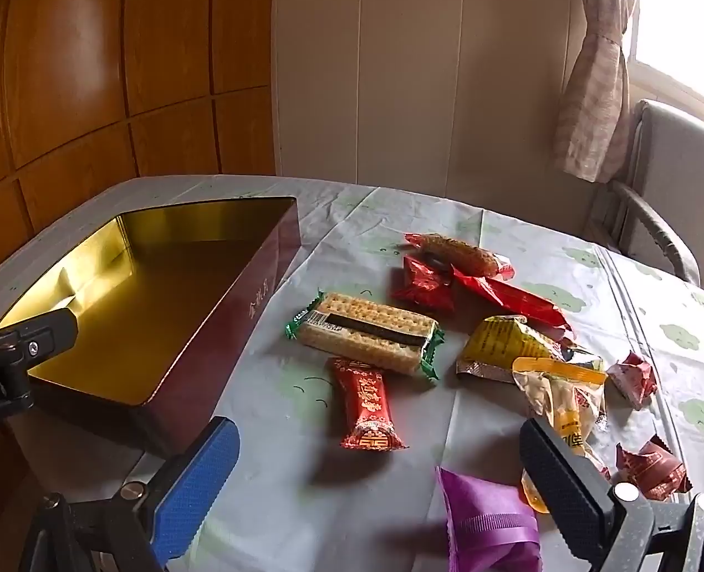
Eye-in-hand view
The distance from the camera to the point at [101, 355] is 237 mm.
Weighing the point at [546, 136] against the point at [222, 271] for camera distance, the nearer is the point at [222, 271].
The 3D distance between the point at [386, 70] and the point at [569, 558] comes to 1442 mm.
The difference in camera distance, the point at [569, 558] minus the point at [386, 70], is -1044 mm.
